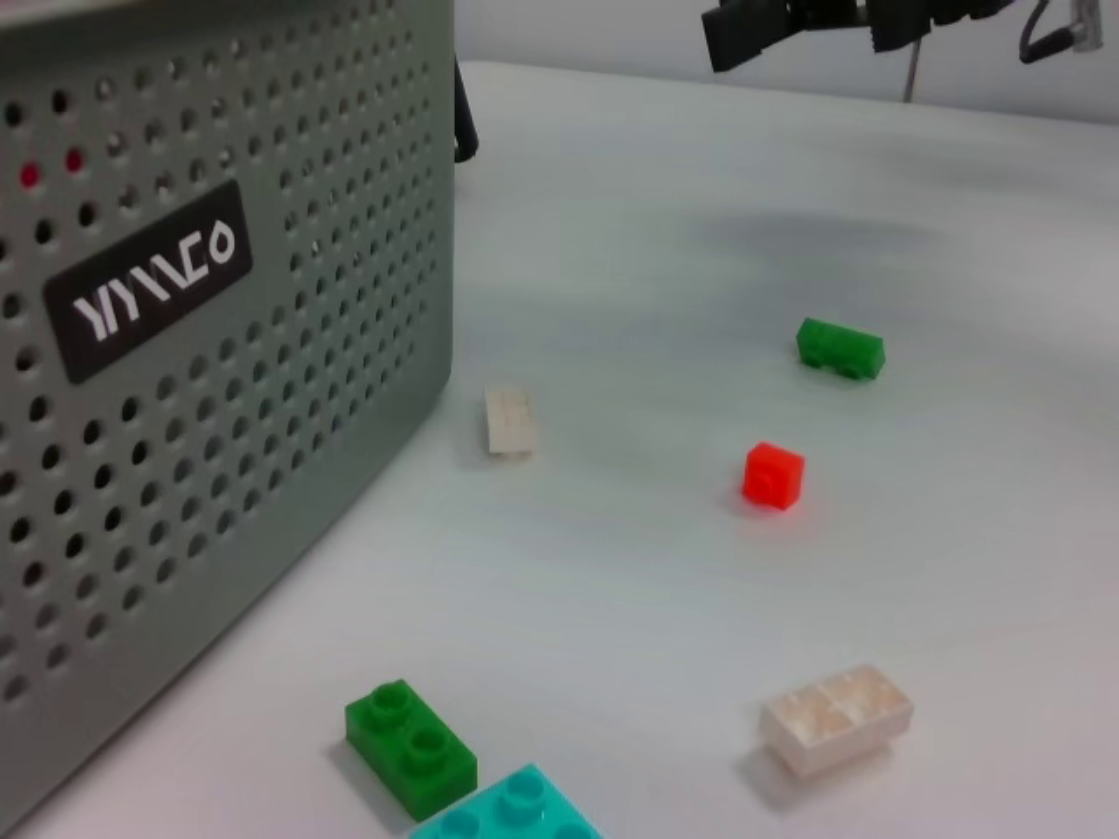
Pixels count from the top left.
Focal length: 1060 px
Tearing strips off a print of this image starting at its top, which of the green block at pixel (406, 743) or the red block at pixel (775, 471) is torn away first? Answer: The red block.
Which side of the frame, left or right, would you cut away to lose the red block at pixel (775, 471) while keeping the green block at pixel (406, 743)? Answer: Right.
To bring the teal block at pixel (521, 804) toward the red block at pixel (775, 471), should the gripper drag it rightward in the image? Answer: Yes.
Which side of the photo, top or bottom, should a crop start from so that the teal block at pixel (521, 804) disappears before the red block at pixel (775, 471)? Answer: Bottom.
